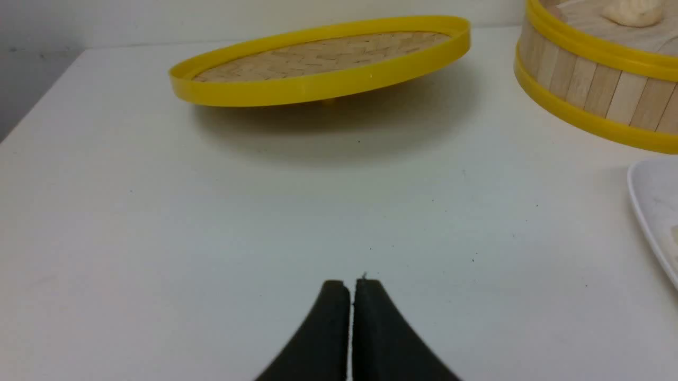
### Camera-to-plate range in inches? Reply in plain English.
12.4 inches from the camera.

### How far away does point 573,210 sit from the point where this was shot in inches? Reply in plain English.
Its depth is about 13.1 inches.

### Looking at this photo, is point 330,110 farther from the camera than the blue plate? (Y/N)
There isn't a blue plate in this view.

